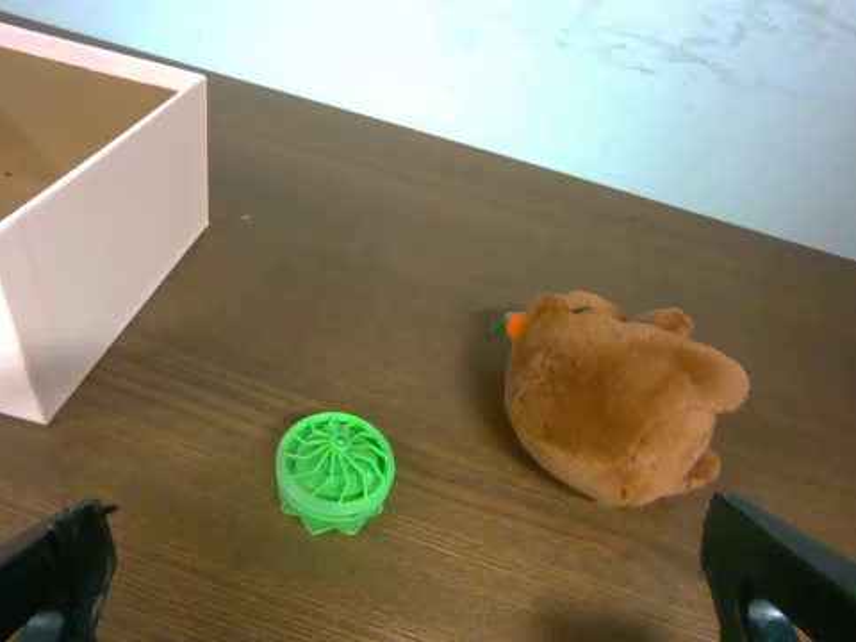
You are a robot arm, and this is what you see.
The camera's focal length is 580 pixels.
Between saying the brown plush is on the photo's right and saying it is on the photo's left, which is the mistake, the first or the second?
The second
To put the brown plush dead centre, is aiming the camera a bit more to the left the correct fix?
No
